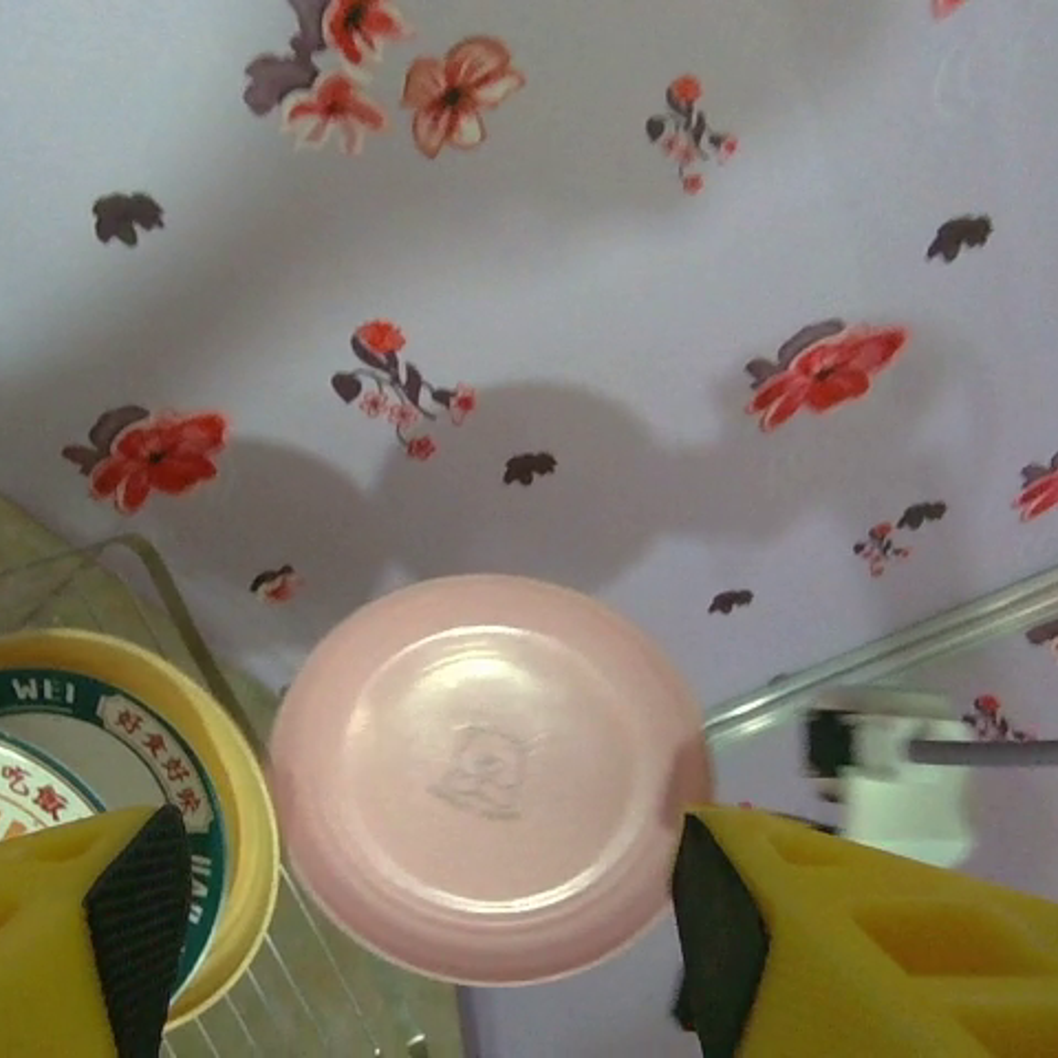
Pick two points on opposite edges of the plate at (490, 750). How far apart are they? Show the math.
True size: about 19.1 cm
Edges: (417, 968), (554, 587)
Size in the image = sqrt((554 - 417)^2 + (968 - 587)^2) = 405 px
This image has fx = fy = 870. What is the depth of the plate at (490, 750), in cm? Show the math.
Depth = focal length * true size / size in the image = 870 * 19.1 / 405 = 41.0 cm
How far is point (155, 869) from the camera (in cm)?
8.6
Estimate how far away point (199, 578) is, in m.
0.705
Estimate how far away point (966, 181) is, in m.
0.556
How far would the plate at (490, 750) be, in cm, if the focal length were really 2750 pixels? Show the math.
Depth = focal length * true size / size in the image = 2750 * 19.1 / 405 = 129.7 cm
